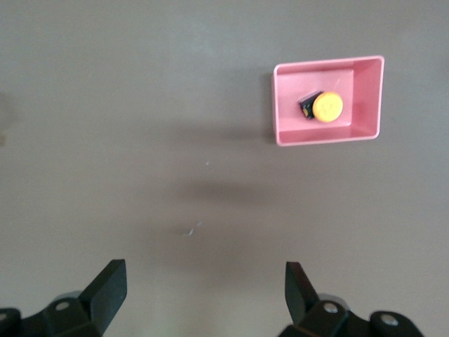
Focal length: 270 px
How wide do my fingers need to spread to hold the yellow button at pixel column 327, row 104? 4.0 centimetres
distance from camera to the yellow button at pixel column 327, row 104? 35.7 centimetres
